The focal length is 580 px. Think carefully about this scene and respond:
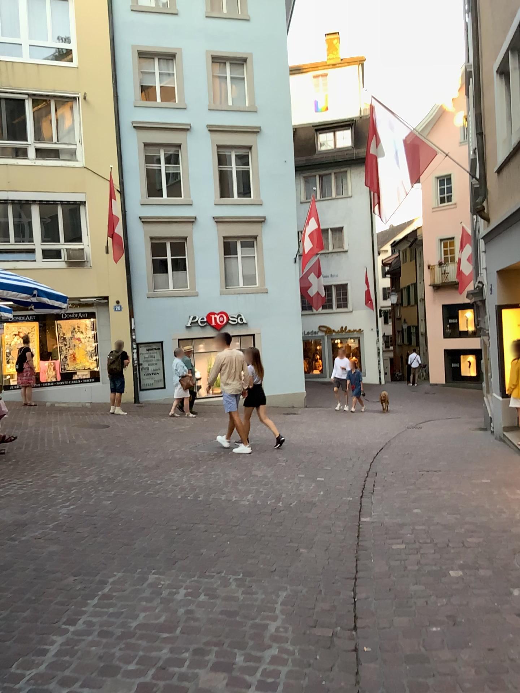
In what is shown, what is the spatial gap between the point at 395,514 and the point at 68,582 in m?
2.64

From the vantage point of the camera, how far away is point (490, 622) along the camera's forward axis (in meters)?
2.84

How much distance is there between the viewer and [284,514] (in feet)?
15.8

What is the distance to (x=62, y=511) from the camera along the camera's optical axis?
473 cm

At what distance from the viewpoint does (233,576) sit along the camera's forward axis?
3.50 metres

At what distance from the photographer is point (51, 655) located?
2590mm

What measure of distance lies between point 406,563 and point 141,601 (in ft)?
5.52

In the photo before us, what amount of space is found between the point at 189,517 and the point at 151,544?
66 cm

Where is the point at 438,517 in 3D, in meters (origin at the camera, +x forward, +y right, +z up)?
(4.62, 1.44, -1.43)

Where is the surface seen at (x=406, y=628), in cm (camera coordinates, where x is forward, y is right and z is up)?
(285, 73, -143)

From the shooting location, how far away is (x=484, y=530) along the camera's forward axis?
4.23 meters

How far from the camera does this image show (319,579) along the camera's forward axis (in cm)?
349

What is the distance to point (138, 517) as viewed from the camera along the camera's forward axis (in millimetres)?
4629

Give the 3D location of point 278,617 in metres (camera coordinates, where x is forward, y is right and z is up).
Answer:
(2.98, 0.10, -1.44)

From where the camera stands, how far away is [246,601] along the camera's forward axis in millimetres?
3160
